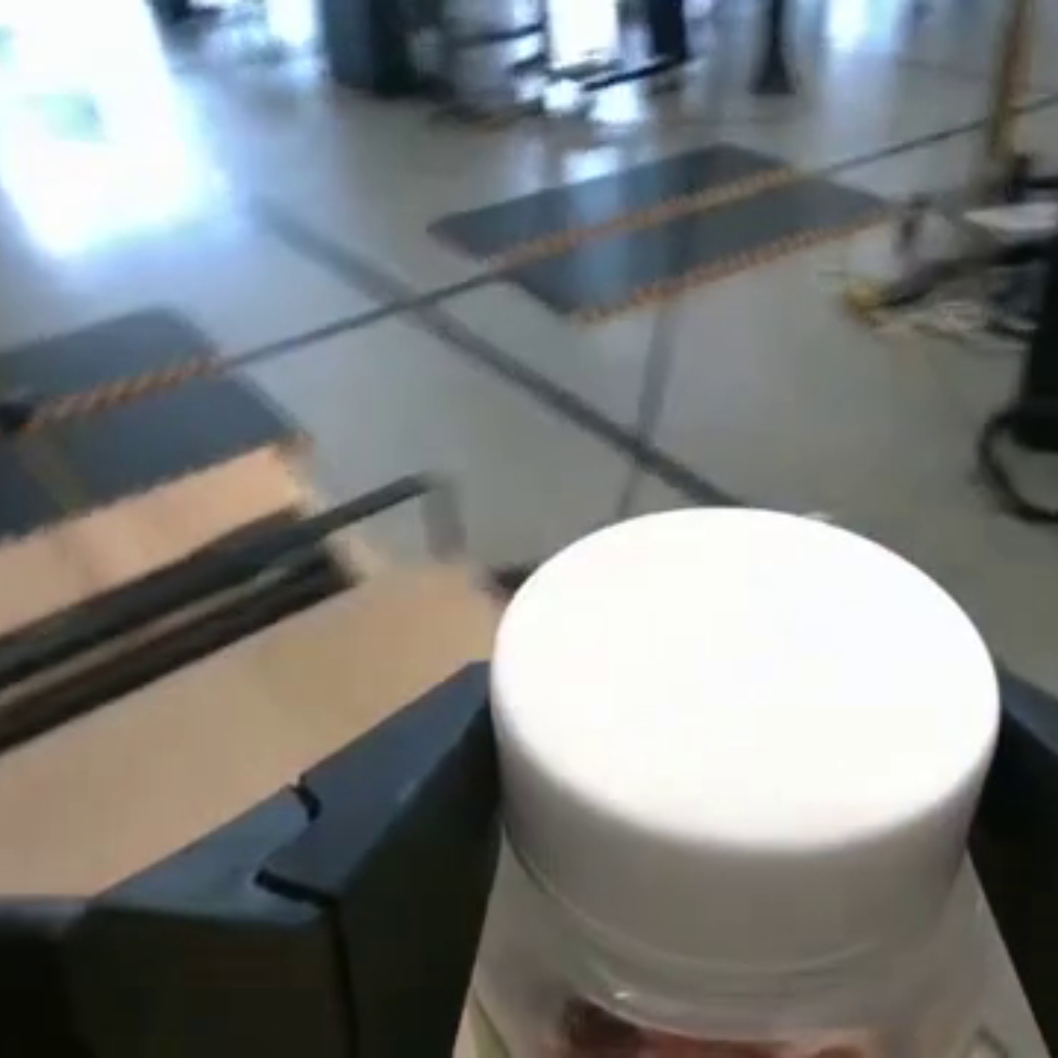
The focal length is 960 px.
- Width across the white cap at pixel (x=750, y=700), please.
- 4.5 cm
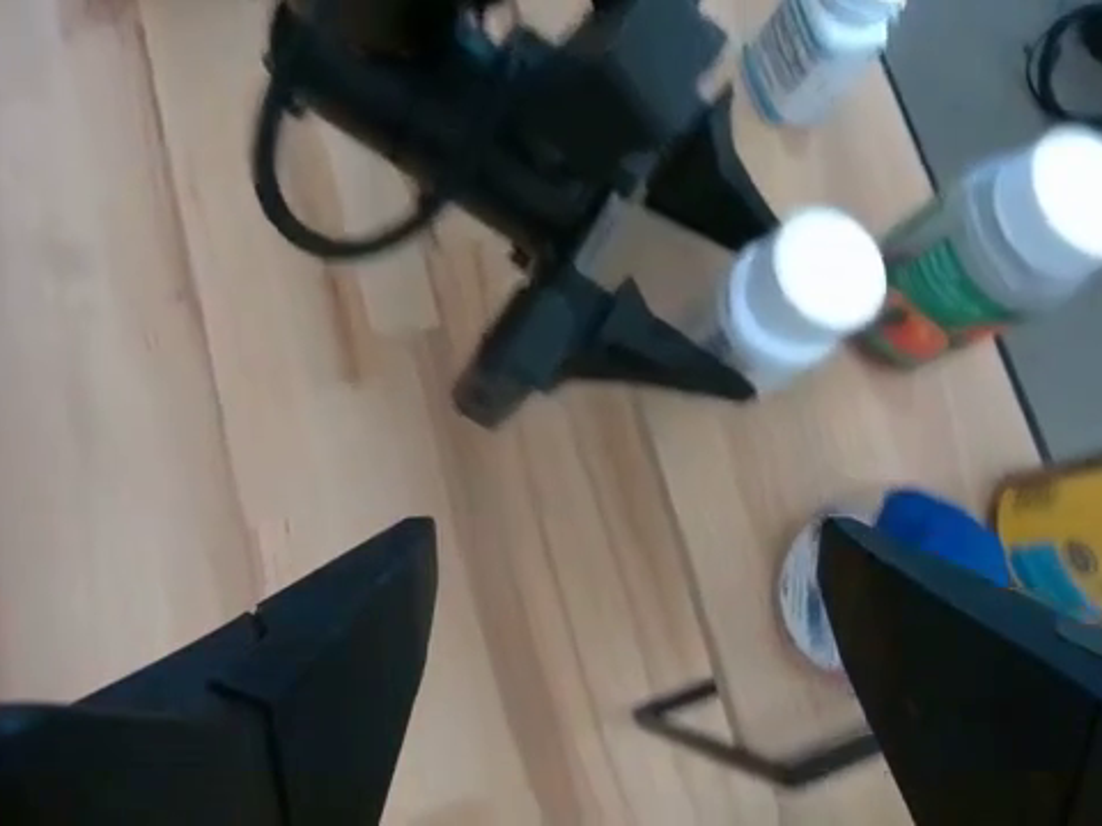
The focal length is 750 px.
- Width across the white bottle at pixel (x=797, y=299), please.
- 4.5 cm
